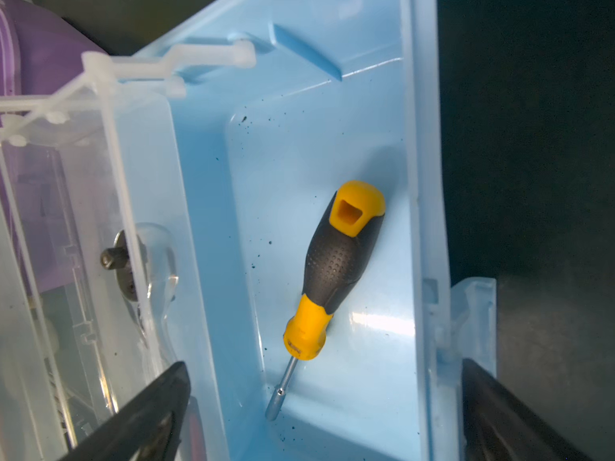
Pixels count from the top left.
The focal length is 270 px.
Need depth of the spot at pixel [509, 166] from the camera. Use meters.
Roughly 0.119 meters from the viewpoint.

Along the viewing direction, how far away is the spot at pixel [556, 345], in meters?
About 0.120 meters from the camera.

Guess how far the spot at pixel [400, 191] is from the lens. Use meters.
Maybe 0.143 meters.

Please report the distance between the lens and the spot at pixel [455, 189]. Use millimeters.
About 131 millimeters from the camera.

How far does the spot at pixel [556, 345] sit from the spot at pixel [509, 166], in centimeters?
7.9 centimeters

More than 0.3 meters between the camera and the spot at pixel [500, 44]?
no

